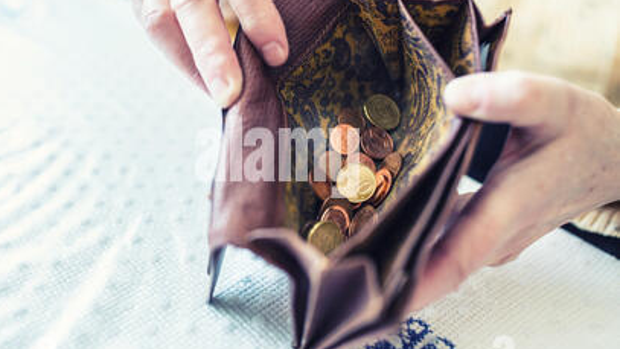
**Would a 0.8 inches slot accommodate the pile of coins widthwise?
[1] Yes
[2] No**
[2]

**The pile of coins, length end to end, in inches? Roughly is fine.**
3 inches.

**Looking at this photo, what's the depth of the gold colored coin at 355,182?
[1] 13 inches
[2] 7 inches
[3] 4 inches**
[1]

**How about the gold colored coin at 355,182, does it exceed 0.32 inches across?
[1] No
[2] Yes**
[2]

